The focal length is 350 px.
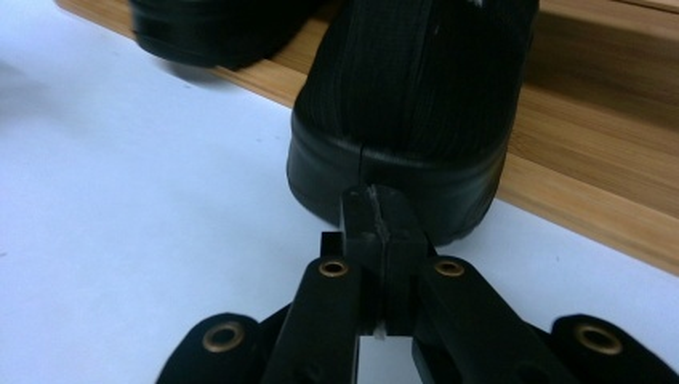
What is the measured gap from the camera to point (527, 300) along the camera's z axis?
0.431 feet

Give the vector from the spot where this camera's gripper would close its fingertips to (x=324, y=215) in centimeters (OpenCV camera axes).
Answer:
(-1.4, 0.2, 1.5)

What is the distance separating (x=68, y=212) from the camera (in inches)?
6.31

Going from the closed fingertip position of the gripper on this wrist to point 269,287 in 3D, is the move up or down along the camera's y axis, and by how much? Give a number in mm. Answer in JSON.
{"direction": "down", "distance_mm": 31}

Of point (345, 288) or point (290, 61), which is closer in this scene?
point (345, 288)

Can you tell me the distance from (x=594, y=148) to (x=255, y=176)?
0.166 m

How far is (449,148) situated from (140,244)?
133 millimetres

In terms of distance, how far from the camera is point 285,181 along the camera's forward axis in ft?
0.549

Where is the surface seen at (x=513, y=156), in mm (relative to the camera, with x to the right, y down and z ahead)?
(80, -16, 159)

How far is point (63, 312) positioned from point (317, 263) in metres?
0.122

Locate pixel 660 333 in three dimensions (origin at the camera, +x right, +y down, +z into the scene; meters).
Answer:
(0.114, 0.050, 0.123)

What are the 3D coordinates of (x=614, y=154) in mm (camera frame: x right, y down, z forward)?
(132, -18, 165)

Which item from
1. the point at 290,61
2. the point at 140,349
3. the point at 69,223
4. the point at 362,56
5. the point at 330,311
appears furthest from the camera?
the point at 290,61

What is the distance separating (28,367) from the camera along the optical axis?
122mm

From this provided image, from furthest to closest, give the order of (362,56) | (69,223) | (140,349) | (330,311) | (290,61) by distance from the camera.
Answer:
(290,61) > (69,223) > (140,349) > (362,56) > (330,311)

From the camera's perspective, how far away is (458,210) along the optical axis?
0.102m

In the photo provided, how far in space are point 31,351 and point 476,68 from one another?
0.186 m

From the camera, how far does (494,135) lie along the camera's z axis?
0.111 m

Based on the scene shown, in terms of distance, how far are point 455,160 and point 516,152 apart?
0.093m

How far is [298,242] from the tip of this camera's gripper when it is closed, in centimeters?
4.7

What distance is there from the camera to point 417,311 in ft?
0.253

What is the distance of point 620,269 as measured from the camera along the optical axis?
5.39 inches

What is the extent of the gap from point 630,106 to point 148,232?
249mm

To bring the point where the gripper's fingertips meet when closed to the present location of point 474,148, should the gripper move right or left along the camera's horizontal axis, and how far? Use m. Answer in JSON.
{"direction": "right", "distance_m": 0.030}

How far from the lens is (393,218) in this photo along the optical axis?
0.083 meters

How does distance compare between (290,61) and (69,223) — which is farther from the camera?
(290,61)
